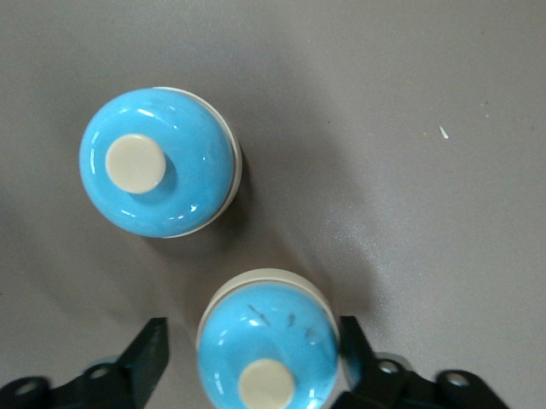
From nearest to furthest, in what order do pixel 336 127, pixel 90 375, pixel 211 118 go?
pixel 90 375
pixel 211 118
pixel 336 127

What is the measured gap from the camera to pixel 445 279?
0.152 meters

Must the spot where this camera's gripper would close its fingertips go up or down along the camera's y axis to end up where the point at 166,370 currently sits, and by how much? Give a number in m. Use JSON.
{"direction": "down", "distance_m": 0.019}

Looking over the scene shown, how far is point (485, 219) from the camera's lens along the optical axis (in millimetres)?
150

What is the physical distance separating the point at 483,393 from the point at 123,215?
12.7cm

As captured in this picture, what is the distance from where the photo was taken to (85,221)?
152 mm

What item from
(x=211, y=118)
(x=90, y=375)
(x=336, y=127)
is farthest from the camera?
(x=336, y=127)

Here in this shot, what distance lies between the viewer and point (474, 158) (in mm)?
148

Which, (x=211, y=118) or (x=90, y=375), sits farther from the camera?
(x=211, y=118)

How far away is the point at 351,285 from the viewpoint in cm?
15.3

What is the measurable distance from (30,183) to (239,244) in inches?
3.97

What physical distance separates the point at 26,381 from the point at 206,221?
7.5 centimetres

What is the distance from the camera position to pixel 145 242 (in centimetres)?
15.3

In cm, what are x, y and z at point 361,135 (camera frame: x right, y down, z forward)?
(3.9, -3.1, 14.8)

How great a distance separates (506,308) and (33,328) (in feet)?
0.735

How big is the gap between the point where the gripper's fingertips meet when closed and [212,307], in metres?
0.027

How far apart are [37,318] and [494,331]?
8.52 inches

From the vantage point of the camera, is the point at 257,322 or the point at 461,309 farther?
the point at 461,309

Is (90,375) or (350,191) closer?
(90,375)

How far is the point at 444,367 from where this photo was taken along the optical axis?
0.156 meters

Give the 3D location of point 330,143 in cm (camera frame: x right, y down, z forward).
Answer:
(2.5, -2.8, 14.9)

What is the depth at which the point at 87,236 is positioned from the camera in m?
0.153

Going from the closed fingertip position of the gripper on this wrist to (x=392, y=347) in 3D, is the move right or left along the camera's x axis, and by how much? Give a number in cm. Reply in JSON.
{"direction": "right", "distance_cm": 6.6}

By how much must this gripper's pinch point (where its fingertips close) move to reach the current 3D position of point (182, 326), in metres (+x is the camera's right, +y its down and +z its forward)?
(-0.033, -0.002, -0.008)

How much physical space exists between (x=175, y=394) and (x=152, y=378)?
0.106 ft

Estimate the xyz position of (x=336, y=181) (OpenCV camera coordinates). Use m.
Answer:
(0.028, -0.011, 0.150)

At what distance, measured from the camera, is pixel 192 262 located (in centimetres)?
15.3
